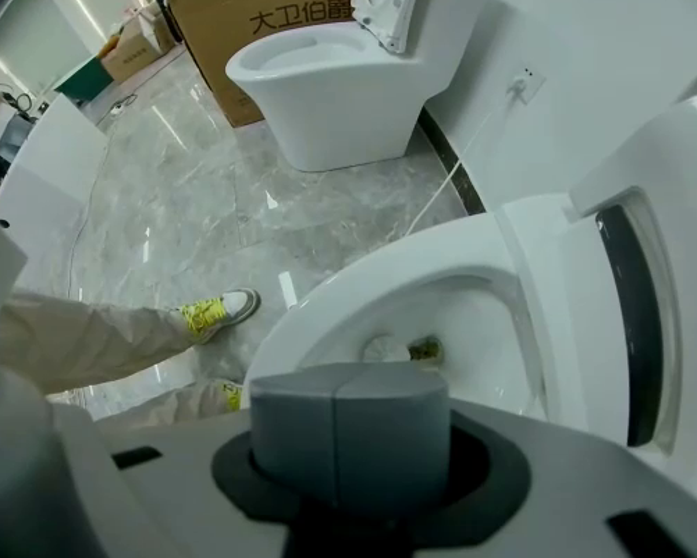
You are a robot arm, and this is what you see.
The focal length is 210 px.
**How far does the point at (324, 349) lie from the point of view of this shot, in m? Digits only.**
0.222

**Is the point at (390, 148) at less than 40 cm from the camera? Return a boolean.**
false

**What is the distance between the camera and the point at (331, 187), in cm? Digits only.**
69.1

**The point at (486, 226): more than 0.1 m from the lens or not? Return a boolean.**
true

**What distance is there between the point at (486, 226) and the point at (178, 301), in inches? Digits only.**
34.0

